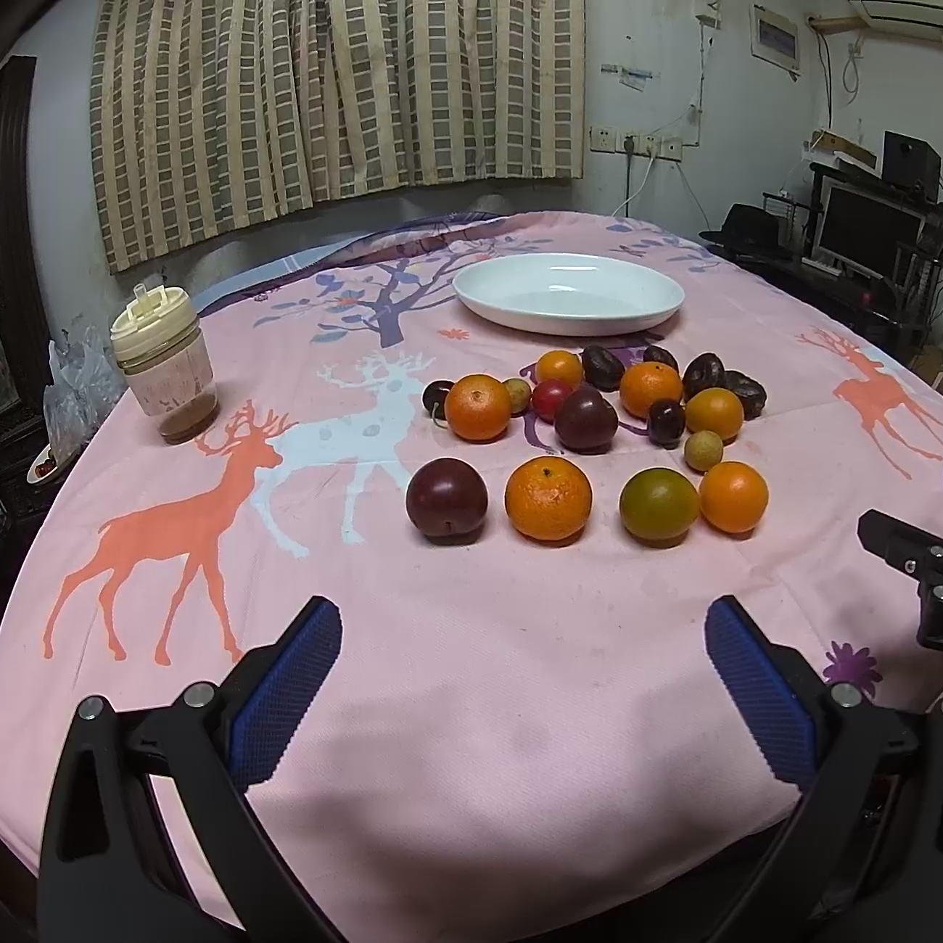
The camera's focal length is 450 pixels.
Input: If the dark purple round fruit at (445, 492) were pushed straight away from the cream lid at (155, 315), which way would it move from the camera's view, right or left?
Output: right
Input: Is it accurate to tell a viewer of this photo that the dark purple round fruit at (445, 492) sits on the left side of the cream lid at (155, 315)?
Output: no
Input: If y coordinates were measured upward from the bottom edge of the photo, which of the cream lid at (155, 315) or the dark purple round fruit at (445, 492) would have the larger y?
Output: the cream lid
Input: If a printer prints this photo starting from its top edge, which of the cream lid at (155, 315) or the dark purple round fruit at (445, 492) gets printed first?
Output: the cream lid
